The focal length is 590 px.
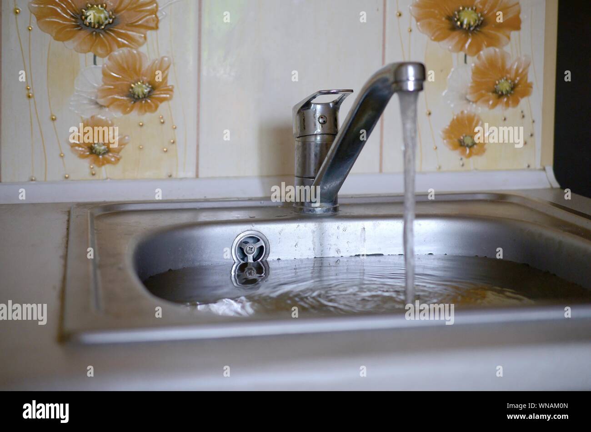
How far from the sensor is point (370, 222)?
919mm

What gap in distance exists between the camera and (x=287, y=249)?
90cm

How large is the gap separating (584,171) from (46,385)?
3.65 feet

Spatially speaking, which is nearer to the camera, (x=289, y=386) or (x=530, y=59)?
(x=289, y=386)

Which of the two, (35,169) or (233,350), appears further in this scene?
(35,169)

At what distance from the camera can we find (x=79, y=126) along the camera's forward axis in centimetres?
101

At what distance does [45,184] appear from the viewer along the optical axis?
1.01 meters

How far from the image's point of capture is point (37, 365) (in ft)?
1.30

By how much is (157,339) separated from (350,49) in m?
0.79

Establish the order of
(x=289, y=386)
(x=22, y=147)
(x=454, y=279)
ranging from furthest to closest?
(x=22, y=147) > (x=454, y=279) > (x=289, y=386)

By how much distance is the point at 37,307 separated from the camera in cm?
51

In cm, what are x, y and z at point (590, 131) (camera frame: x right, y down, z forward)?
(59, -17, 119)

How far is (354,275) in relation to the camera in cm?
80

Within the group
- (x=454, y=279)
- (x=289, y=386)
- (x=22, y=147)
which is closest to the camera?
(x=289, y=386)

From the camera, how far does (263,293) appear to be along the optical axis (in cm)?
71

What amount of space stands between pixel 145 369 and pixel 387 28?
88 centimetres

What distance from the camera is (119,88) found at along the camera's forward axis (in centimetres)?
102

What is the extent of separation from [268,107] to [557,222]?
1.71ft

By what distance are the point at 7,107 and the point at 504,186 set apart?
915mm

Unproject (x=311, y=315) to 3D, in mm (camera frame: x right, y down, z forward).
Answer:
(13, 84, 499)

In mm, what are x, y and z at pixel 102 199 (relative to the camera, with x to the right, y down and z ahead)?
(-334, -29, 1022)

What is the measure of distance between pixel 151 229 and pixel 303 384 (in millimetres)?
486
